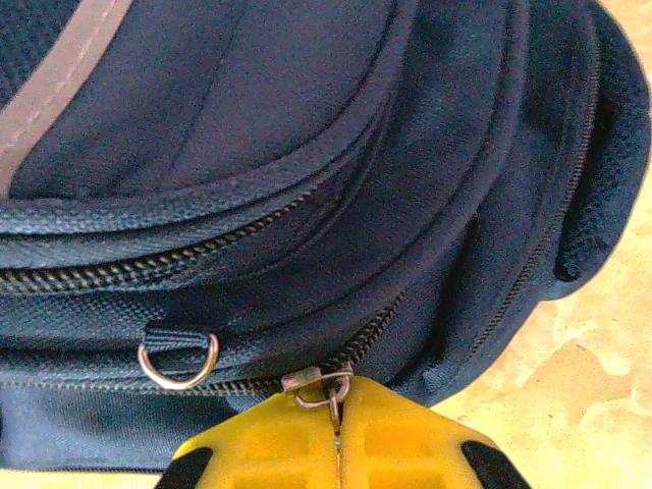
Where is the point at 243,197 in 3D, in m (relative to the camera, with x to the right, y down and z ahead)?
(-0.015, -0.008, 0.070)

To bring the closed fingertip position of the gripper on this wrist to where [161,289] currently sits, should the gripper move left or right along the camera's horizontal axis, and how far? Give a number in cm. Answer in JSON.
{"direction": "left", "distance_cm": 3.4}

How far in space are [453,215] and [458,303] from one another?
0.102ft

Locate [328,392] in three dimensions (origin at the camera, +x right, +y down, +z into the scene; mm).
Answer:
(0, 31, 82)

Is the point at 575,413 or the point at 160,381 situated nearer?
the point at 160,381

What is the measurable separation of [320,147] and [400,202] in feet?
0.09

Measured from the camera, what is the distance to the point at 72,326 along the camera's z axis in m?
0.07

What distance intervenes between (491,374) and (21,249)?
17.1 centimetres

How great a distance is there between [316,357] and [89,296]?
47 millimetres

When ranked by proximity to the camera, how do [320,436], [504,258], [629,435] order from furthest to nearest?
[629,435] > [504,258] > [320,436]

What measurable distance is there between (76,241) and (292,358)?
46 mm

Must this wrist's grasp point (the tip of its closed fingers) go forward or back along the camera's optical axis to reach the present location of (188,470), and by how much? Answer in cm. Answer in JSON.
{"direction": "back", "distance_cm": 3.5}

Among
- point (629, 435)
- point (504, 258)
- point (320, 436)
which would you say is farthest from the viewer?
point (629, 435)

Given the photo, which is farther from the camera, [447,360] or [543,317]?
[543,317]

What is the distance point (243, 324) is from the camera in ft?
0.26

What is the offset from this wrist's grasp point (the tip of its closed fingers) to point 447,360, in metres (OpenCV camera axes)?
(0.033, -0.003, 0.022)

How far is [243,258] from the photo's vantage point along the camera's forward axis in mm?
79

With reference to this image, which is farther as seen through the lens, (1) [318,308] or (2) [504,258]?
(2) [504,258]

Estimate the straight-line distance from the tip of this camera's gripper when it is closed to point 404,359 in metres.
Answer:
0.03

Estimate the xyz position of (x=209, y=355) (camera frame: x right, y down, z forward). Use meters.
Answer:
(-0.023, 0.021, 0.077)

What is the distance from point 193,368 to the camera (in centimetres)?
7.8

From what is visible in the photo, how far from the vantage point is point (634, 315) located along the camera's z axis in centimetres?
17.8

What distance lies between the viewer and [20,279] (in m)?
0.07

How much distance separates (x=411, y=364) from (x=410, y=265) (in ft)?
0.13

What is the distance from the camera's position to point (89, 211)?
0.06 m

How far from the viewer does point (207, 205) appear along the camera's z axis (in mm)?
68

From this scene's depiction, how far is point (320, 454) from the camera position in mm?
61
